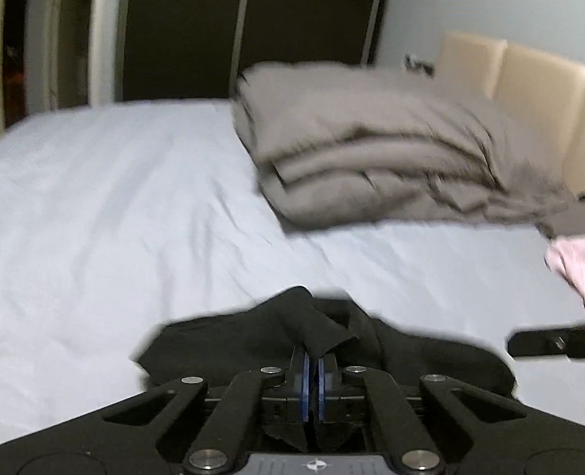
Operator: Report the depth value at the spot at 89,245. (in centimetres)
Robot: It's roughly 48.8 centimeters from the lens.
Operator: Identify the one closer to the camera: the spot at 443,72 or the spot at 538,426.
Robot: That's the spot at 538,426.
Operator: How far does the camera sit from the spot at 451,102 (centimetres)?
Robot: Somewhere near 89.5 centimeters.
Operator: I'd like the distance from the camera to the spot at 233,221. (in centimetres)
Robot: Around 60.5 centimeters.
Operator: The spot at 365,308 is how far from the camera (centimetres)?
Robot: Depth: 46.4 centimeters.
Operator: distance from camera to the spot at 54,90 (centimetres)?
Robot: The camera is 278.9 centimeters from the spot at 54,90.
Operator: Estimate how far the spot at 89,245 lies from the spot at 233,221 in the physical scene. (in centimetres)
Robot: That's roughly 24.3 centimeters.
